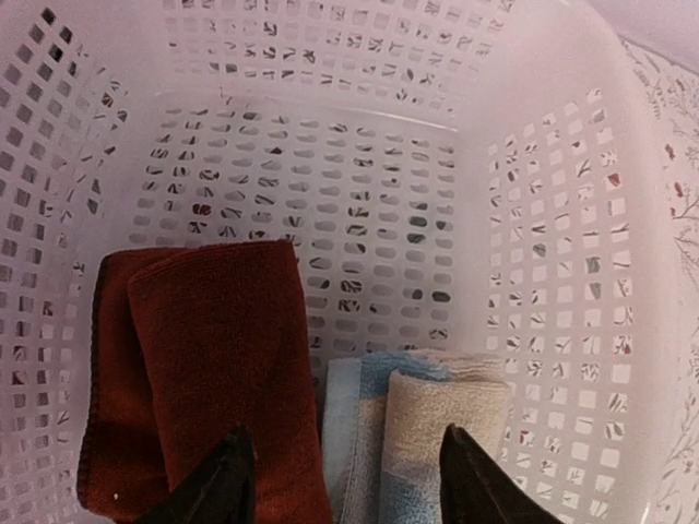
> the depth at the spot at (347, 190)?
approximately 19.4 cm
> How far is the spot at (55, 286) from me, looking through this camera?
approximately 15.3 cm
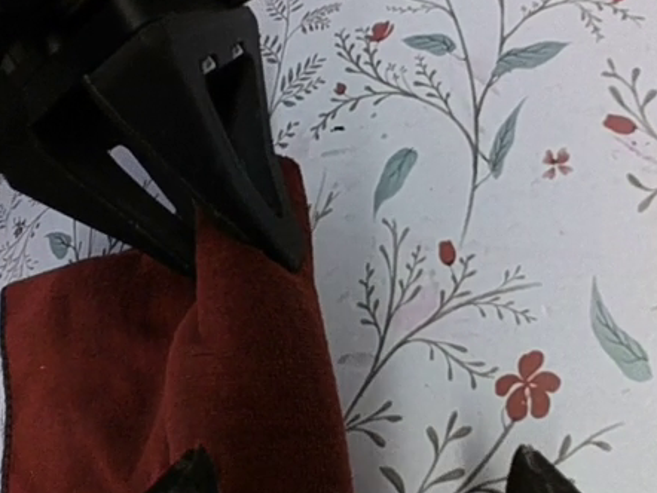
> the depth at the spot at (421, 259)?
approximately 15.6 cm
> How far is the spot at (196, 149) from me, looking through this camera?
approximately 11.3 cm
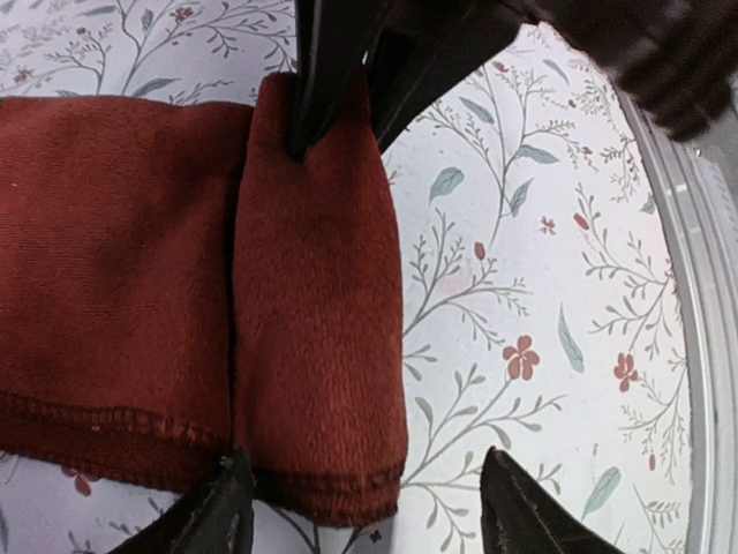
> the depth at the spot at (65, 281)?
approximately 10.8 cm
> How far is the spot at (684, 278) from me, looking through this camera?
approximately 18.9 cm
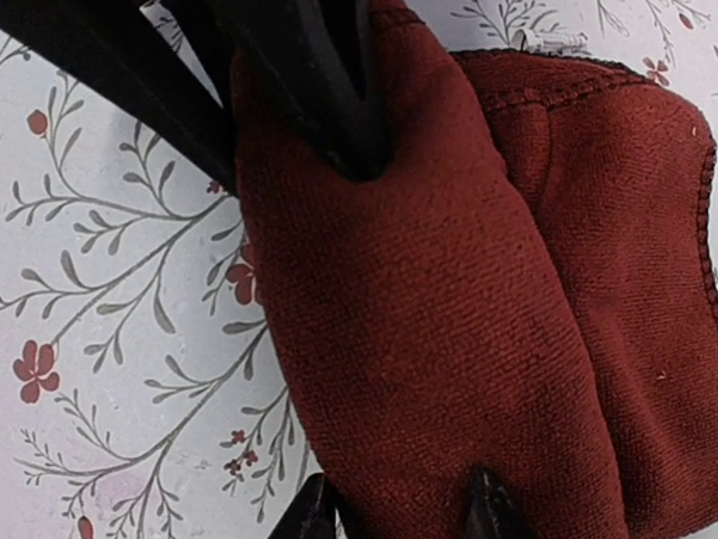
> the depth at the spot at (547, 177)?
approximately 11.1 cm
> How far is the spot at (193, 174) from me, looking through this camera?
approximately 12.7 cm
